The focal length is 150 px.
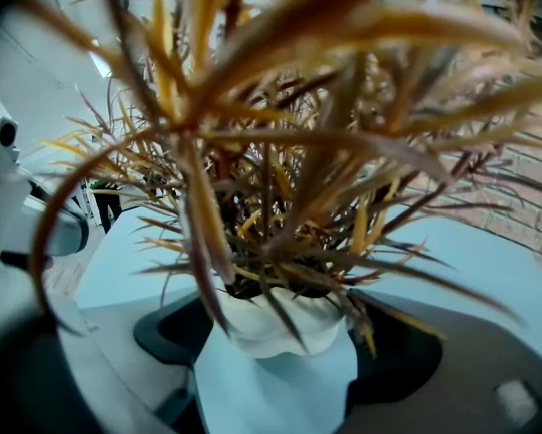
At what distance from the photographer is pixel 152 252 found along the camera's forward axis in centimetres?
23.8

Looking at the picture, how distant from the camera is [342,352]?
10.8 cm

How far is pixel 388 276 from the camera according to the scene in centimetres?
15.7

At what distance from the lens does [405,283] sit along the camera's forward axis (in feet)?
0.457

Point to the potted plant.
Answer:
(280, 322)
